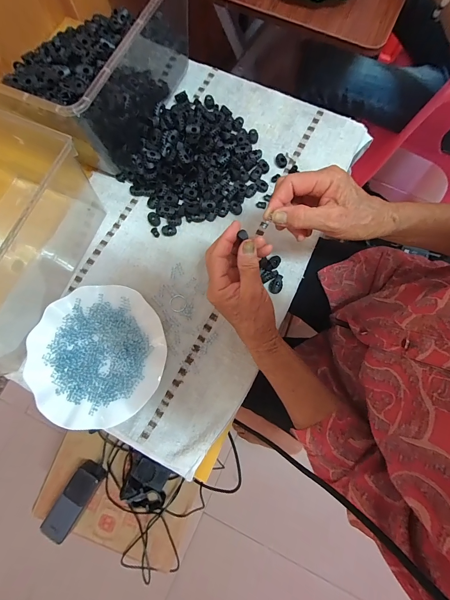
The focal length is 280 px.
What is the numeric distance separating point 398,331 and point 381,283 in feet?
0.493

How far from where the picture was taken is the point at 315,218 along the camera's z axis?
28.9 cm

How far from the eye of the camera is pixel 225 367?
398 mm

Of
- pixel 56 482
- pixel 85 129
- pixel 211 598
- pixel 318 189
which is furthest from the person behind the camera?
pixel 211 598

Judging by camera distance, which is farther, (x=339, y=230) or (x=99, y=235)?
(x=99, y=235)

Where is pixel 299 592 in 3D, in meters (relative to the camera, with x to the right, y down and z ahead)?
(0.269, 1.060, 1.073)

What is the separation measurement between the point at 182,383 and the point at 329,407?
0.189m

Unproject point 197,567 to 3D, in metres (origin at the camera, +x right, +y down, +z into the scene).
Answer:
(-0.109, 1.026, 1.126)

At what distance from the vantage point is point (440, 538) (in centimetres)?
20.7

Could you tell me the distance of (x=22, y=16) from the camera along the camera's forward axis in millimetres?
463

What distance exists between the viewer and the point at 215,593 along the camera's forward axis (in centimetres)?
107.3

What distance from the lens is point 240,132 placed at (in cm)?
45.7

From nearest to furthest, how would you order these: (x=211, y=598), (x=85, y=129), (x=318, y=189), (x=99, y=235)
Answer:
1. (x=318, y=189)
2. (x=85, y=129)
3. (x=99, y=235)
4. (x=211, y=598)

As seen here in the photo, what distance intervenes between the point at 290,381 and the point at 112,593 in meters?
1.577

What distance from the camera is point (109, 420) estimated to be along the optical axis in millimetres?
366

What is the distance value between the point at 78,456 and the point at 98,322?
410 mm

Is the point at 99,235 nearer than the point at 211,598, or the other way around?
the point at 99,235

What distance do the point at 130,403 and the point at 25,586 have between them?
1.533 metres

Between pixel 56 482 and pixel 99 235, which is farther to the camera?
pixel 56 482

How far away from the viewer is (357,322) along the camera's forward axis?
1.333 feet

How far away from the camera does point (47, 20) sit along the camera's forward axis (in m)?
0.505

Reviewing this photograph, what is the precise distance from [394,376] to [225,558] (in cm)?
125.4

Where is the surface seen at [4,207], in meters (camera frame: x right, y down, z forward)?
(-0.353, -0.149, 0.441)
